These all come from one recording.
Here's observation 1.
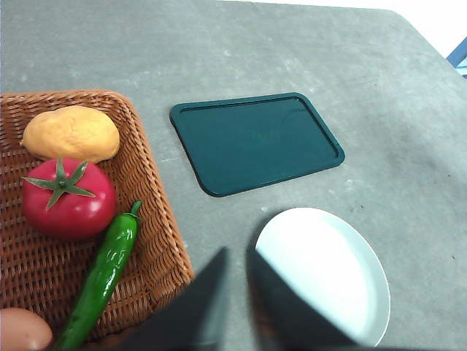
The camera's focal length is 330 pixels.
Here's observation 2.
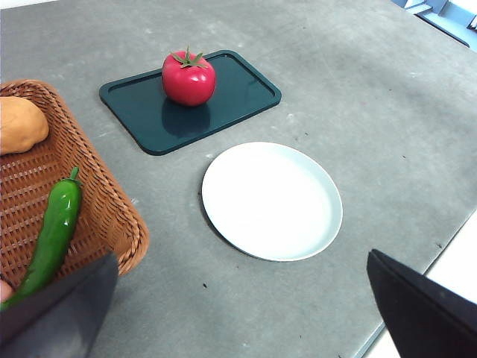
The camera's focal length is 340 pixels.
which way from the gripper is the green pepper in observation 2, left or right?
Left
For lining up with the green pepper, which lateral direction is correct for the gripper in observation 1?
Left
